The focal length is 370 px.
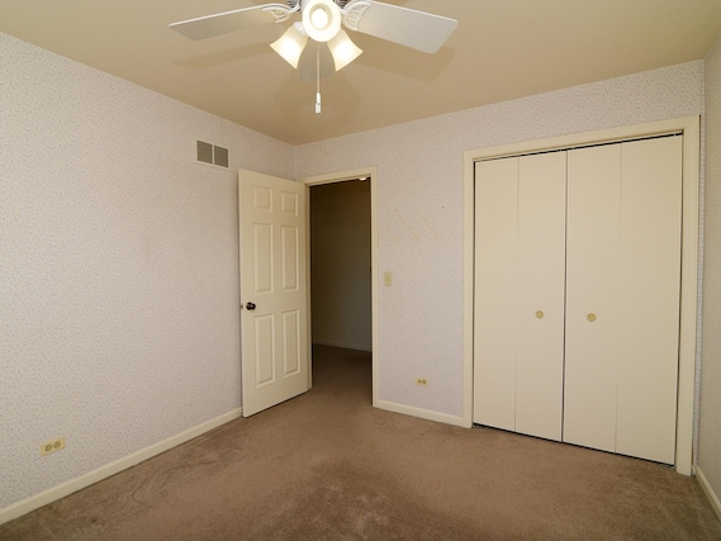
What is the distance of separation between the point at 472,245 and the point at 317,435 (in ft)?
6.15

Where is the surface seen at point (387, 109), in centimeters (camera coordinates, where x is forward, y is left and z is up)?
(282, -20, 124)

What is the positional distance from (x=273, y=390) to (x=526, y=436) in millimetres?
2090

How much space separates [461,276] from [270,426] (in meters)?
1.93

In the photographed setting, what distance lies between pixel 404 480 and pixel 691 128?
2.70 metres

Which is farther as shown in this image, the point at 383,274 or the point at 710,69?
the point at 383,274

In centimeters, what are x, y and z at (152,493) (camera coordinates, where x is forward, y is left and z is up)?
(204, 119, -127)

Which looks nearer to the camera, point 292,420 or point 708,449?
point 708,449

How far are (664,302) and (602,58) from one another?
152cm

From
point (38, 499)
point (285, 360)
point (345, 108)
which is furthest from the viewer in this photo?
point (285, 360)

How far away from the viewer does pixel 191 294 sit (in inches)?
107

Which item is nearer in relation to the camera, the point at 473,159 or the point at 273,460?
the point at 273,460

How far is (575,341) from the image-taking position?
2588mm

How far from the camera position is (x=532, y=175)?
2687 millimetres

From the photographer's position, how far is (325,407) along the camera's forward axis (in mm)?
3276

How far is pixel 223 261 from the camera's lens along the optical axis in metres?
2.97

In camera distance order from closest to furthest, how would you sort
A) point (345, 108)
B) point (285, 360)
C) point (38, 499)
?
1. point (38, 499)
2. point (345, 108)
3. point (285, 360)

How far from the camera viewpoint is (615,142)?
97.1 inches

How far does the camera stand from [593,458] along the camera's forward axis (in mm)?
2460

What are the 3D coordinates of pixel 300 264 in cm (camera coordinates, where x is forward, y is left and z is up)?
(362, 60, 6)

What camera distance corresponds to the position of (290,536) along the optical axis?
5.68ft

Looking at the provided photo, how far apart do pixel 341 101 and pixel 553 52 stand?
135 cm

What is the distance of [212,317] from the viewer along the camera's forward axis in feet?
9.46
